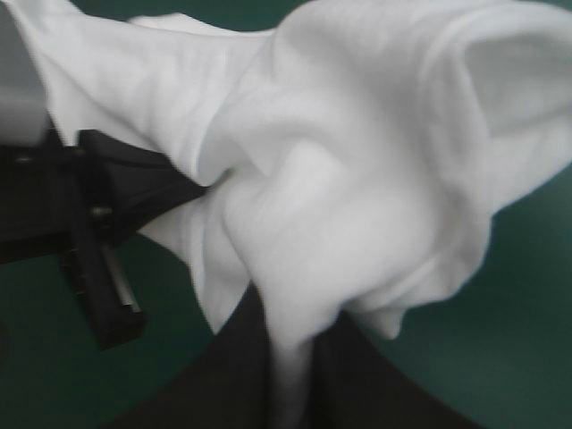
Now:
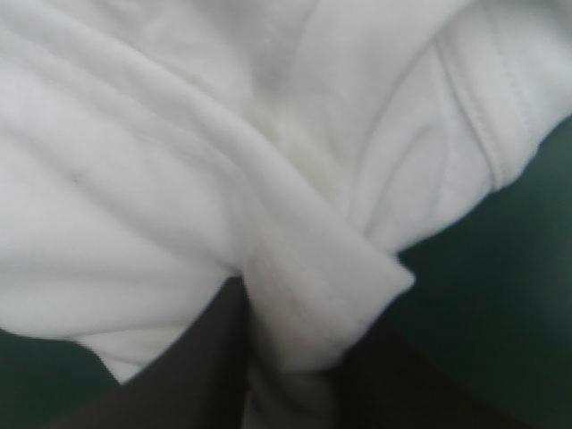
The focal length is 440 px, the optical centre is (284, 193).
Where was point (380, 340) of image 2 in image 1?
on the gripper
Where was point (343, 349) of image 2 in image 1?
on the gripper
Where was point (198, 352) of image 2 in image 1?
on the gripper
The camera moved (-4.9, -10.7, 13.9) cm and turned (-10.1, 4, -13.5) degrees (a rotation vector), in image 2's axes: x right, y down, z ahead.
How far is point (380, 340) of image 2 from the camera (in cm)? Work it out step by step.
In image 1: it moves with the camera, so can't triangulate
Depth ~ 8.7 cm
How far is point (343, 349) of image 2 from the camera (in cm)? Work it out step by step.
In image 1: it moves with the camera, so can't triangulate
Depth ~ 9.7 cm
